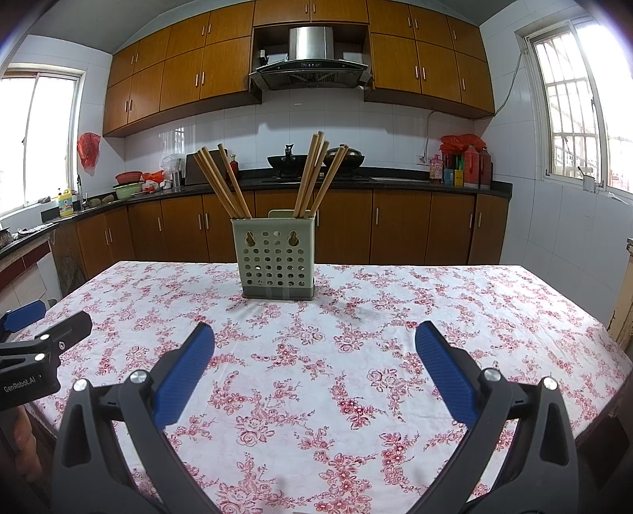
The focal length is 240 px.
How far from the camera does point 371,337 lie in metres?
0.32

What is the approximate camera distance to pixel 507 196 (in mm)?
1434

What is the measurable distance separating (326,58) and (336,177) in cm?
99.0

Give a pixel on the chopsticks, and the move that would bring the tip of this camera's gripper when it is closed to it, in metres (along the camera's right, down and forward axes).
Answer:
[224, 184], offset (-0.138, -0.147, 0.205)

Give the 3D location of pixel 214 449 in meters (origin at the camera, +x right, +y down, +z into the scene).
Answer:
(-0.091, 0.173, 0.155)

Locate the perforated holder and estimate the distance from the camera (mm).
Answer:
(275, 257), 392 mm

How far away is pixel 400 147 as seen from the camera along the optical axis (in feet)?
6.22

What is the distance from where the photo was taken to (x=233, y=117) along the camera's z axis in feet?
6.02

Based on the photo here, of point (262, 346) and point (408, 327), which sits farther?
point (408, 327)

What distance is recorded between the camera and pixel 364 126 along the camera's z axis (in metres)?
1.85

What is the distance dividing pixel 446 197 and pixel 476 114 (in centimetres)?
102.3

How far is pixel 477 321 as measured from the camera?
327mm

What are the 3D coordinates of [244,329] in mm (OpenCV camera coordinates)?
(-103, 104, 333)

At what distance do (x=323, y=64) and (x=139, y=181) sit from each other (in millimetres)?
1956

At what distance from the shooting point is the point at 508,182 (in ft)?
4.68

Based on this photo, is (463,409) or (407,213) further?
(407,213)

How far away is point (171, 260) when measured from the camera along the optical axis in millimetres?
1682

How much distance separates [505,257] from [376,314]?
188.2 centimetres

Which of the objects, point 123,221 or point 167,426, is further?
point 123,221
